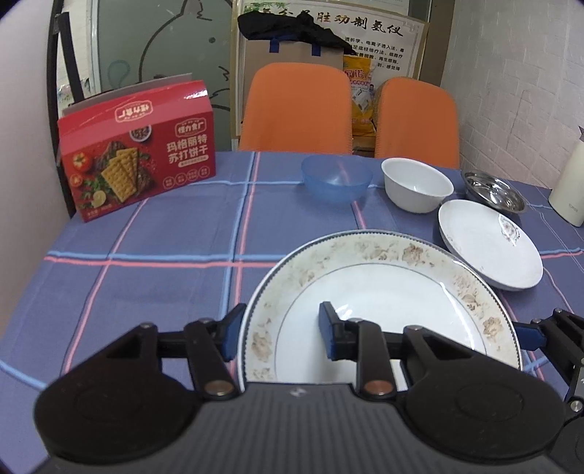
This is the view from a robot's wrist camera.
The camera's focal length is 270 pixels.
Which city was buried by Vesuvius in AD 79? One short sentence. Pompeii was buried by Vesuvius in AD 79.
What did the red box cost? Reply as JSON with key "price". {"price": "can't tell from the photo"}
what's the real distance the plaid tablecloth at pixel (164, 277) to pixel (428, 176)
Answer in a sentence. The distance separating the plaid tablecloth at pixel (164, 277) and pixel (428, 176) is roughly 39.9 centimetres.
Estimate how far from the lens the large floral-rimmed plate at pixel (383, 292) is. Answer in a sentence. The scene depth at the large floral-rimmed plate at pixel (383, 292) is 16.8 centimetres.
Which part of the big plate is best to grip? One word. Rim
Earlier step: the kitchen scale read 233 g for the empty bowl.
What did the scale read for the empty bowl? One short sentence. The scale read 233 g.
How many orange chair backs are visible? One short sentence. There are two orange chair backs.
